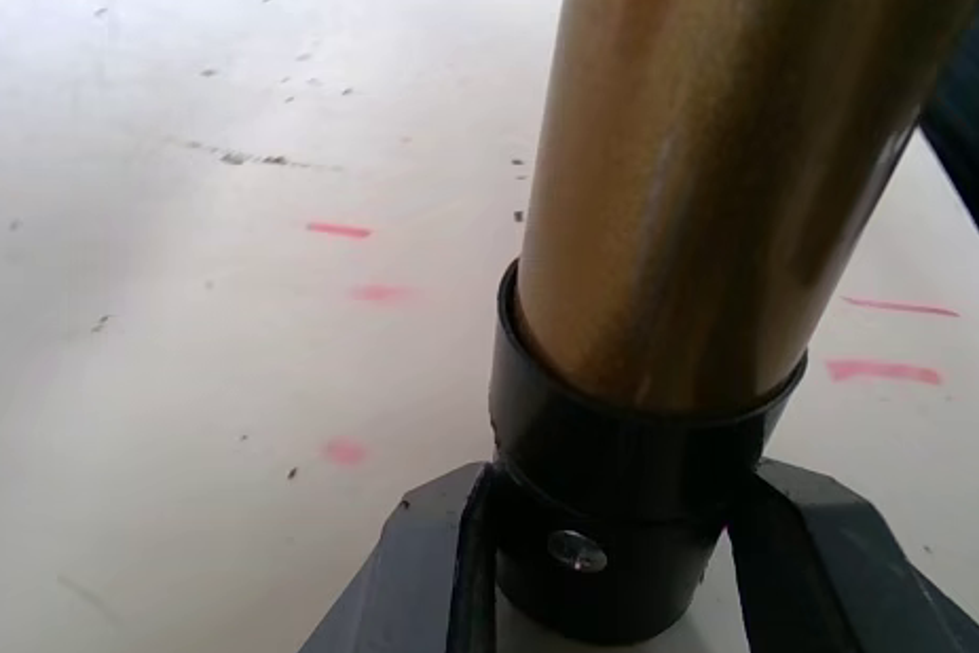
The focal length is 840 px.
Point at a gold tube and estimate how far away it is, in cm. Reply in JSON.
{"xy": [753, 41], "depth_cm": 5.4}
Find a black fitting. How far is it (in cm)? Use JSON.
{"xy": [612, 497], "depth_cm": 8.0}
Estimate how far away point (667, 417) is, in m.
0.074
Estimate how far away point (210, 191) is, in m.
0.157
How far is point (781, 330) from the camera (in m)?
0.069
